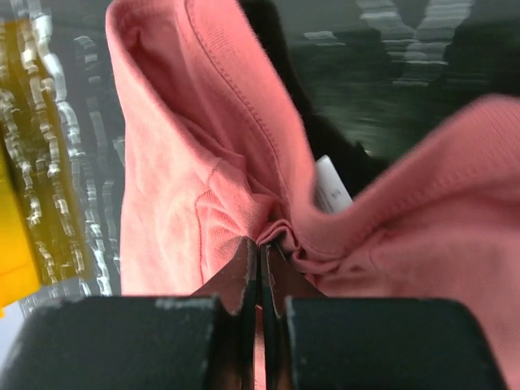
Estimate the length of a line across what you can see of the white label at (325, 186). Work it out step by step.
Real size ≈ 1.2 cm
Edges: (314, 193), (340, 179)
Size in the image = √((340 − 314)² + (193 − 179)²) = 30 px
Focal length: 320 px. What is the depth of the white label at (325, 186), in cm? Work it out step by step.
Depth = focal length × real size / size in the image = 320 × 1.2 / 30 = 12.8 cm
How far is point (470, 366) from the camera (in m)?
0.030
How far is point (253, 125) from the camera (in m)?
0.138
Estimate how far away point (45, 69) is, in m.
0.257
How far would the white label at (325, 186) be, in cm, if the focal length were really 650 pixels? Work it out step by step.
Depth = focal length × real size / size in the image = 650 × 1.2 / 30 = 26.0 cm
